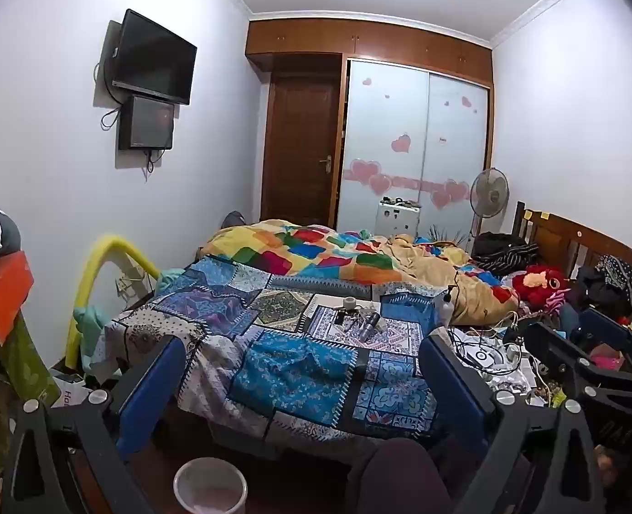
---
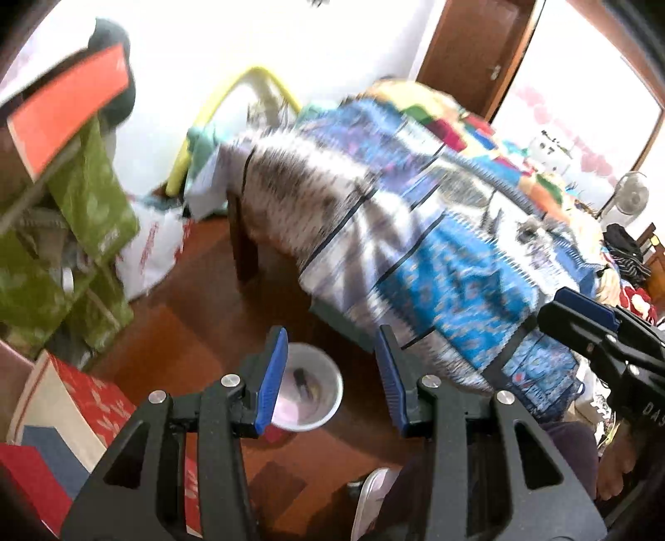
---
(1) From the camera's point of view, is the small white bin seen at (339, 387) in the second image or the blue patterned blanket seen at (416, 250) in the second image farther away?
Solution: the small white bin
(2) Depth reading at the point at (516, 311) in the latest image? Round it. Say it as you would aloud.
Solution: thirty-seven centimetres
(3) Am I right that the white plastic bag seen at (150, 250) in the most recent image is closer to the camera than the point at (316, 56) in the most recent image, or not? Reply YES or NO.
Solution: YES
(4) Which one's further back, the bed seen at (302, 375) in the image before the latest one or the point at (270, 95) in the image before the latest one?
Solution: the point at (270, 95) in the image before the latest one
